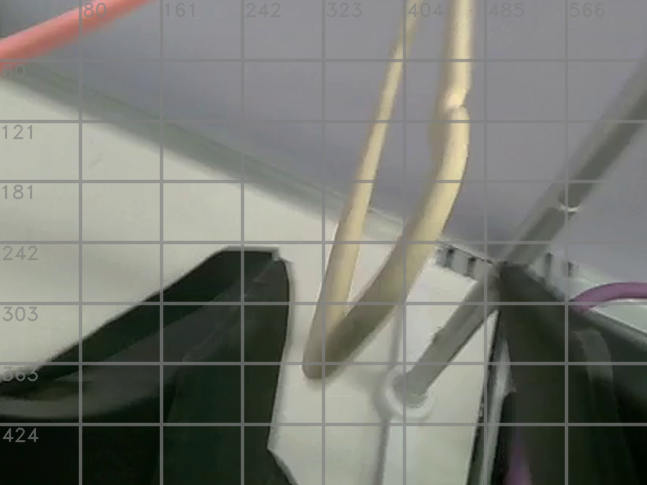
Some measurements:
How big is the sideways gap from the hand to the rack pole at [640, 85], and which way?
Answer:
right: 11.6 centimetres
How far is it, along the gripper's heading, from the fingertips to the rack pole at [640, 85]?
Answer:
approximately 15.6 centimetres
